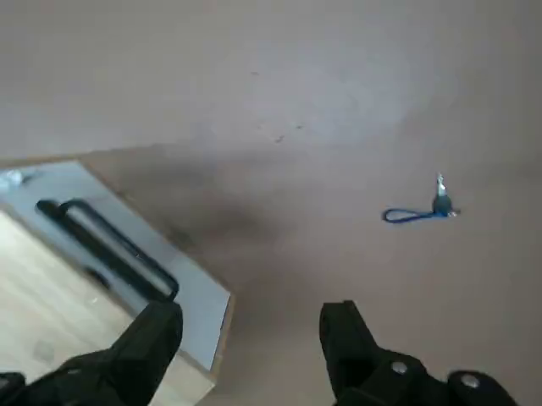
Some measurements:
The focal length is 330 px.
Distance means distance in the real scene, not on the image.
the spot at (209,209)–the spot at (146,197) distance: 102 mm
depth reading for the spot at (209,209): 528 mm
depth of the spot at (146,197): 525 mm
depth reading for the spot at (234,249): 543 mm
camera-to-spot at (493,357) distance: 585 mm
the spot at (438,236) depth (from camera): 534 mm
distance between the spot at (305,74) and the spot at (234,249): 295 mm
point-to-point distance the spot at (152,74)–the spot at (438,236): 516 mm
